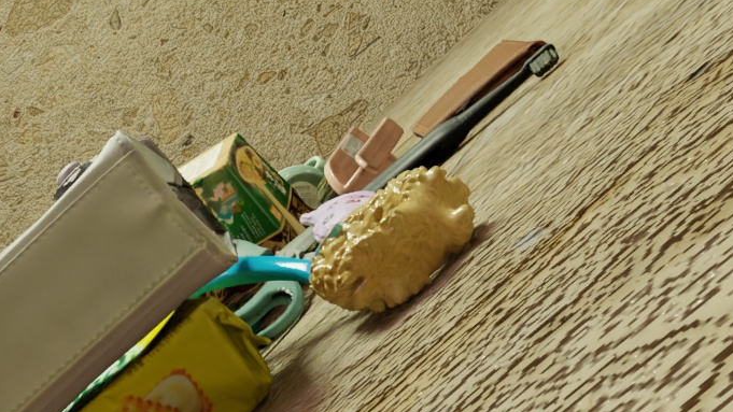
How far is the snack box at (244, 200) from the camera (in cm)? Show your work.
Edge pixels: (210, 147), (286, 243)
Physical size parallel to the image plane ≈ 10.3 cm
Size in the image = √((286 − 210)² + (243 − 147)²) = 122 px
Focal length ≈ 990 px
Distance = focal length × physical size ÷ size in the image = 990 × 10.3 ÷ 122 = 83.6 cm
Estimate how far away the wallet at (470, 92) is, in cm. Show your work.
Edge pixels: (415, 135), (538, 40)
Physical size parallel to the image plane ≈ 13.4 cm
Size in the image = √((538 − 415)² + (135 − 40)²) = 155 px
Distance = focal length × physical size ÷ size in the image = 990 × 13.4 ÷ 155 = 85.6 cm
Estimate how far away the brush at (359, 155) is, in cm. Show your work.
Edge pixels: (329, 185), (397, 123)
Physical size parallel to the image plane ≈ 8.6 cm
Size in the image = √((397 − 329)² + (185 − 123)²) = 92 px
Distance = focal length × physical size ÷ size in the image = 990 × 8.6 ÷ 92 = 92.5 cm
